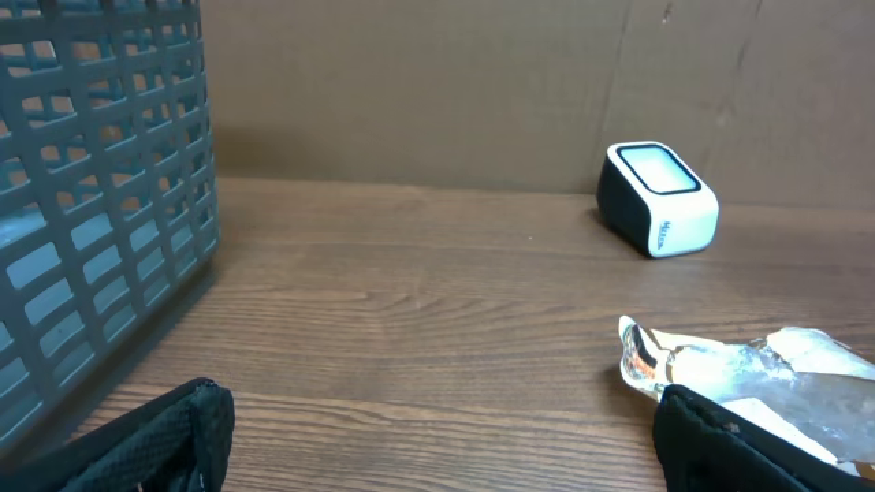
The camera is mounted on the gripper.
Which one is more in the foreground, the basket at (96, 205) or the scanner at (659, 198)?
The basket.

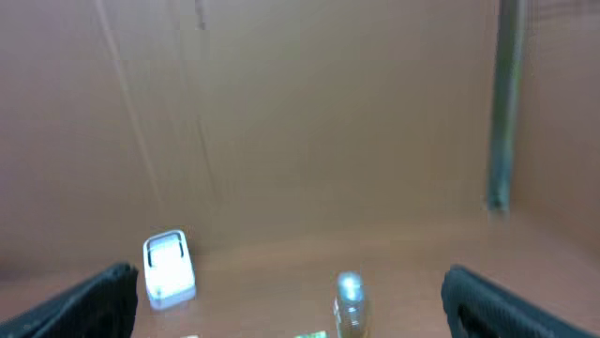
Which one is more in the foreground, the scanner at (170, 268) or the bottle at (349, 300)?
The bottle.

